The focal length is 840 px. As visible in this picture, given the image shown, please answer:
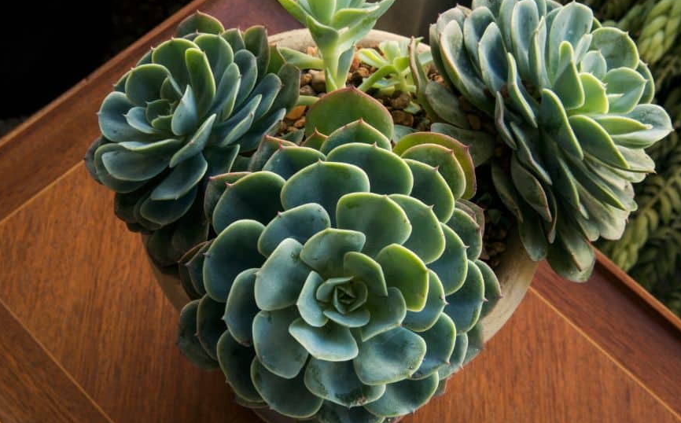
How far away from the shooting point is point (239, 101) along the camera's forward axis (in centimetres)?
54

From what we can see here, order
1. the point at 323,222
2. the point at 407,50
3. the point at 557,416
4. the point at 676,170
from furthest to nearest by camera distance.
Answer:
the point at 676,170, the point at 557,416, the point at 407,50, the point at 323,222

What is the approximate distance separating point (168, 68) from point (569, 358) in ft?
1.50

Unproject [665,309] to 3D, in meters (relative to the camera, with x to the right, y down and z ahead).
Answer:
(0.31, 0.09, 0.79)

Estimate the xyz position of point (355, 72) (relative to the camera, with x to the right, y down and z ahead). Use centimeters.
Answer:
(1, -10, 64)

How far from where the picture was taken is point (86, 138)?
0.84 m

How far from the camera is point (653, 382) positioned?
766 millimetres

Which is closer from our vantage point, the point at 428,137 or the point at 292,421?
the point at 428,137

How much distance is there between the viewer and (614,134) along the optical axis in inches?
20.4

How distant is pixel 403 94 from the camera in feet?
1.98

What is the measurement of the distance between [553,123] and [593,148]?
0.09 feet

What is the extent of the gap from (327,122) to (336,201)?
7cm

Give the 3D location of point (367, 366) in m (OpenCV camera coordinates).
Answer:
(0.01, 0.08, 0.45)

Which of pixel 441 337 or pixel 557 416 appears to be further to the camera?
pixel 557 416

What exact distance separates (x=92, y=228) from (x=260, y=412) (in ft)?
0.86

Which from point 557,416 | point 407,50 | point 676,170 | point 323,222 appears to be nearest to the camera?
point 323,222

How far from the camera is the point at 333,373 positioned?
0.46m

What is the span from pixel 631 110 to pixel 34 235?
55 cm

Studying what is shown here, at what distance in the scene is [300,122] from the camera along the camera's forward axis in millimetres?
587

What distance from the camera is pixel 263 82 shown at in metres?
0.55

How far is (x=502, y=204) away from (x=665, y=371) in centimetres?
31

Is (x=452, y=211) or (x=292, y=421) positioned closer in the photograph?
(x=452, y=211)

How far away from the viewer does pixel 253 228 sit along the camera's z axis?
0.46 m
